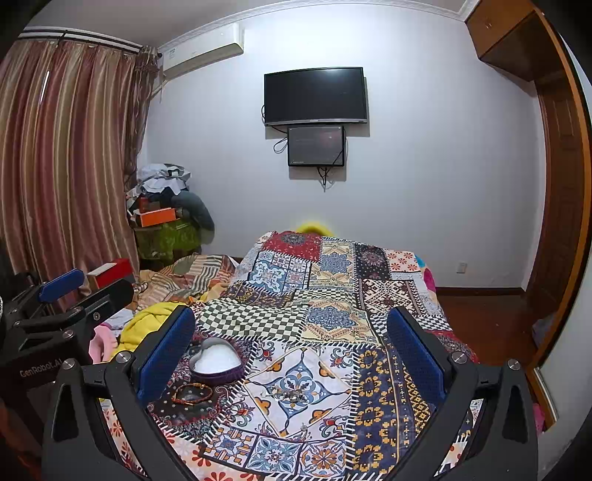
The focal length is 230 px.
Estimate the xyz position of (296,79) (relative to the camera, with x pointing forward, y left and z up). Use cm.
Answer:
(132.6, -6.1, 118.0)

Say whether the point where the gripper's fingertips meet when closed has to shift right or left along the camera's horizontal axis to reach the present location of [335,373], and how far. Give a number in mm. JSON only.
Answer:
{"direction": "right", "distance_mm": 83}

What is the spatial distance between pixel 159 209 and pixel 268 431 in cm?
167.5

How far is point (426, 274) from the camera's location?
0.811 meters

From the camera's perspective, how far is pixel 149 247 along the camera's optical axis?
162.4 cm

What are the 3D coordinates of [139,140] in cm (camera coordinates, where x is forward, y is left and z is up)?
(174.7, 148.6, 104.3)

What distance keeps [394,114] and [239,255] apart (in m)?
1.691

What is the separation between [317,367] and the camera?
36.8 cm

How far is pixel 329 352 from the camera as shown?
393 mm

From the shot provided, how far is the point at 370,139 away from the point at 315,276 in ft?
3.662

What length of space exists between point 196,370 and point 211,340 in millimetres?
78

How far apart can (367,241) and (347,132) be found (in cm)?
80.8

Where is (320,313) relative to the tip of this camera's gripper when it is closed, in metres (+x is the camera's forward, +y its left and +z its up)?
(0.412, -0.079, -0.133)

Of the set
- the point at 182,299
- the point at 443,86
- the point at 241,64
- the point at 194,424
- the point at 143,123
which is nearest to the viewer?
the point at 194,424

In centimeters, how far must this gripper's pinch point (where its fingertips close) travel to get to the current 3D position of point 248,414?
27.9

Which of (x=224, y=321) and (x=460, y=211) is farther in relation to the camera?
(x=460, y=211)

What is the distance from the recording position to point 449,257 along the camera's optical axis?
1.472 metres

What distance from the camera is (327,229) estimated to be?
1689 millimetres

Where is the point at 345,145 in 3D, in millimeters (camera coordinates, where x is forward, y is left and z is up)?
(1451, -398, 686)

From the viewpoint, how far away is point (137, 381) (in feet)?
0.184

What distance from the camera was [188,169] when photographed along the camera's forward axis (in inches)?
71.90

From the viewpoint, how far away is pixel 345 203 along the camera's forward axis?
5.219 ft

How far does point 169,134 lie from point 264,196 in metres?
1.160

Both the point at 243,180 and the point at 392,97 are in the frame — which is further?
the point at 243,180

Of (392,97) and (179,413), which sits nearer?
(179,413)

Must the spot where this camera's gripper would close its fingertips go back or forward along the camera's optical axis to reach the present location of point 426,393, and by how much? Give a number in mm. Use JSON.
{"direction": "back", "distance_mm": 67}

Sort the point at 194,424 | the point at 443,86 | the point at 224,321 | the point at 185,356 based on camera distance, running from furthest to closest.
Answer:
the point at 443,86, the point at 224,321, the point at 185,356, the point at 194,424
